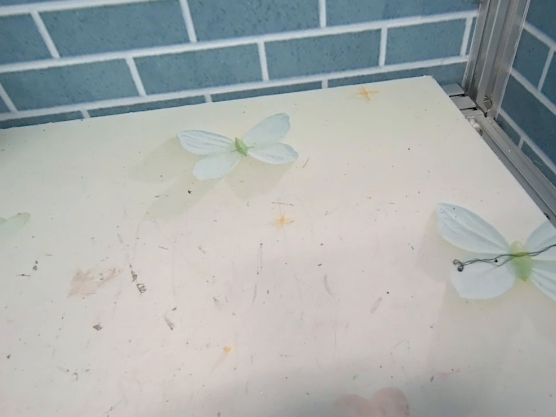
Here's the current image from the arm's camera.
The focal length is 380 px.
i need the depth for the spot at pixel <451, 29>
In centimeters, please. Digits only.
41.7

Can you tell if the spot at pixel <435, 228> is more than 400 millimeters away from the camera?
no

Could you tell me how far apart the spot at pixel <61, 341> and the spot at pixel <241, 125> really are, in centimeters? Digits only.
23.9

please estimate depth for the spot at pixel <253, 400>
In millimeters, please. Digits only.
186

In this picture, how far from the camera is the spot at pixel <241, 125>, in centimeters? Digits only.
39.6

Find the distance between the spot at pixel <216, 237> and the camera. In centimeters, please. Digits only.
28.0

